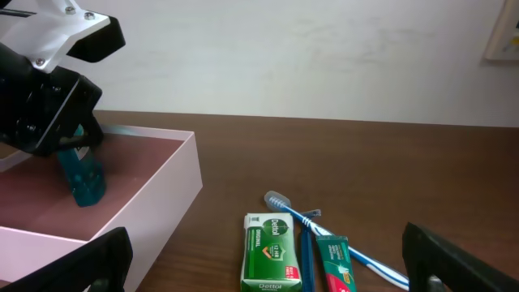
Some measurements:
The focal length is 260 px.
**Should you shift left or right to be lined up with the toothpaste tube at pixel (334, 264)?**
Should be right.

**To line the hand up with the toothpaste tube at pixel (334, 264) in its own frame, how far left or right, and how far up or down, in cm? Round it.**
Go 7 cm right and 14 cm down.

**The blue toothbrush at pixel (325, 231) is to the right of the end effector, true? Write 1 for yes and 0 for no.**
1

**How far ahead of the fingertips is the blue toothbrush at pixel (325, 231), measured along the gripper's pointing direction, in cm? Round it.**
16 cm along the approach axis.

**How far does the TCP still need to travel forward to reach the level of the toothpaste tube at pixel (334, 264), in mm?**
Roughly 113 mm ahead of the tips.

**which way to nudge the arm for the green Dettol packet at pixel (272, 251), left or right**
My answer: right.

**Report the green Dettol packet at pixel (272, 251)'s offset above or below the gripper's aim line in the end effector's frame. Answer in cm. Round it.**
It's 13 cm down in the gripper's frame.

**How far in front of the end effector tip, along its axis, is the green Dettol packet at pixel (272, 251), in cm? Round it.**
12 cm along the approach axis.

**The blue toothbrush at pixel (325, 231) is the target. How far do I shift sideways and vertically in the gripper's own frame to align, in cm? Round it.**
Go 8 cm right and 14 cm down.

